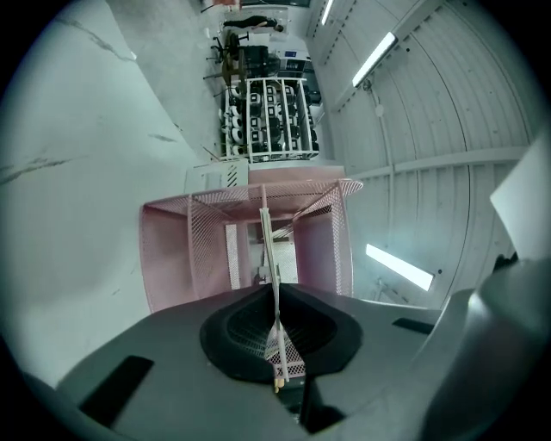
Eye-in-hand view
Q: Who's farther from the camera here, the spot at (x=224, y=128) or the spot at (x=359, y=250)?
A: the spot at (x=359, y=250)
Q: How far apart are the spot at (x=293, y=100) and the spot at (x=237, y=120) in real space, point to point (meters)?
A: 1.4 meters
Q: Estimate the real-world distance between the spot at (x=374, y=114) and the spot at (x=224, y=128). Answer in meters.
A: 2.9 meters
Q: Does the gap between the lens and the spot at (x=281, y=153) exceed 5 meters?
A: nope
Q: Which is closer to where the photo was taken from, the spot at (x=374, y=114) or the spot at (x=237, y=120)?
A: the spot at (x=374, y=114)
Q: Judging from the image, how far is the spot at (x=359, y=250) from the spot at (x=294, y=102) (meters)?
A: 3.9 meters
